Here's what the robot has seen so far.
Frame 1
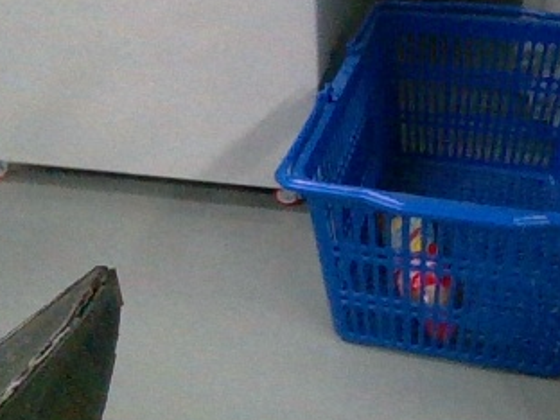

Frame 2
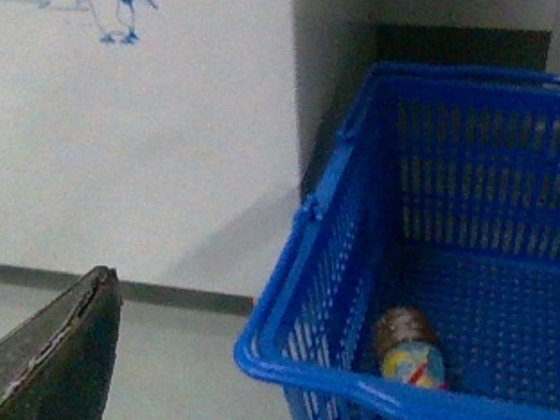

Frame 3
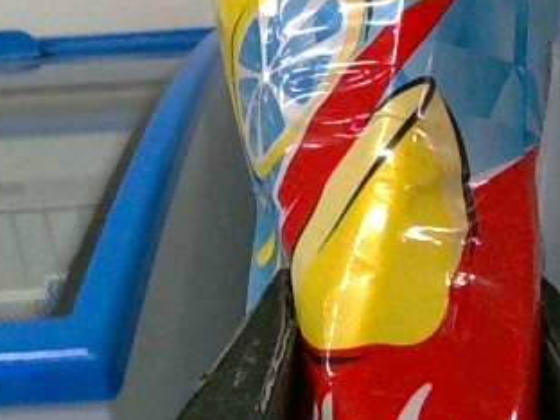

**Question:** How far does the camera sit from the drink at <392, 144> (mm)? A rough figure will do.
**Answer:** 77

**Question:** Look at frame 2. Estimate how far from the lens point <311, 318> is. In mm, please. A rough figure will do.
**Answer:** 610

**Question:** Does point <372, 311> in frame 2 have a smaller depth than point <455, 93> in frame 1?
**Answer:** Yes

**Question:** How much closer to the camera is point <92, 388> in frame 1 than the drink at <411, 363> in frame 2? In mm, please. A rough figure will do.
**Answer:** 609

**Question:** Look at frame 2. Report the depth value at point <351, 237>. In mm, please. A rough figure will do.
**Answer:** 692

